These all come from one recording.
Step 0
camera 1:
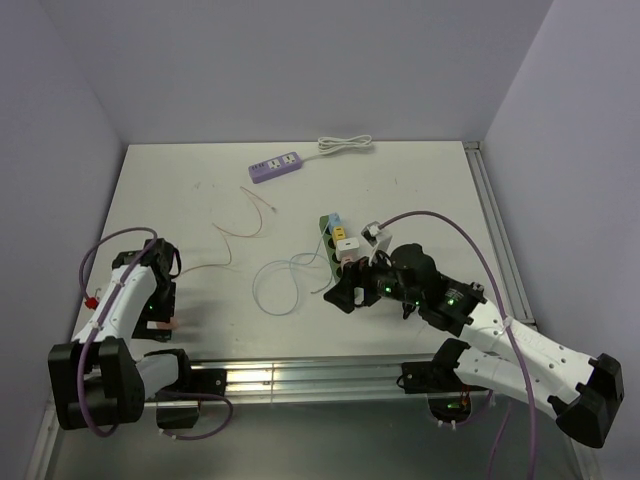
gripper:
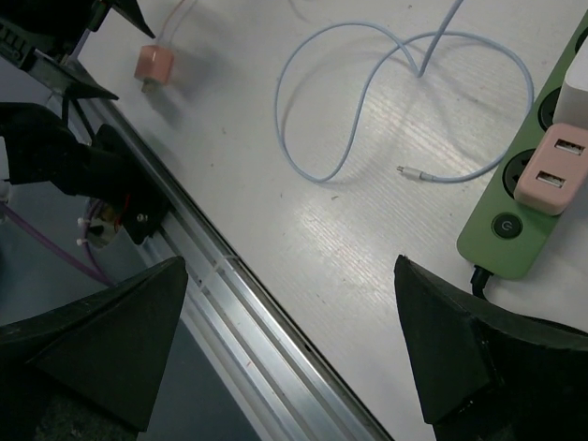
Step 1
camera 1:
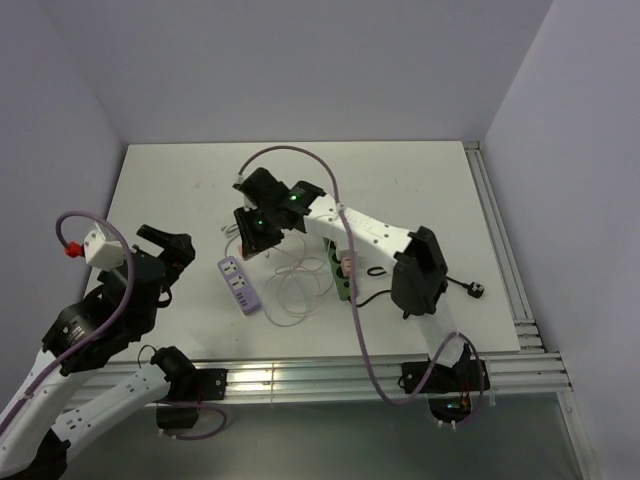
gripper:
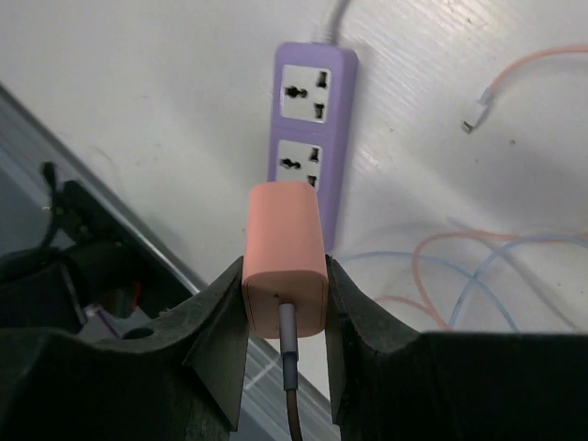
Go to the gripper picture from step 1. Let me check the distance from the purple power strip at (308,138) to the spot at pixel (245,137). Roughly 8 centimetres.
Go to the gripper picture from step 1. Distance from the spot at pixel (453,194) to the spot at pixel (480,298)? About 8 centimetres apart.
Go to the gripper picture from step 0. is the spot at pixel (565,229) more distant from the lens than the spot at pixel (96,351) Yes.
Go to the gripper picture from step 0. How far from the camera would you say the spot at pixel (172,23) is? Maybe 50 centimetres.
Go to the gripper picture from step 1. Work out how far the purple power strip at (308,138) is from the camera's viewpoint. Estimated at 25 centimetres.
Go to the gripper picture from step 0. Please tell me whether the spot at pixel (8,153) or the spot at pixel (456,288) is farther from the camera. The spot at pixel (8,153) lies farther out.
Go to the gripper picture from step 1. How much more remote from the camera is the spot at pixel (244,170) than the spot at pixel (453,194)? I'd say 7 centimetres.
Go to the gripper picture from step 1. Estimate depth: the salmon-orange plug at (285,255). That's 12 centimetres.
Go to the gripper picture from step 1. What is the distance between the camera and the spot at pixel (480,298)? That's 27 centimetres.
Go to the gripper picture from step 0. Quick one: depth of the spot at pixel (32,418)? Approximately 7 centimetres.
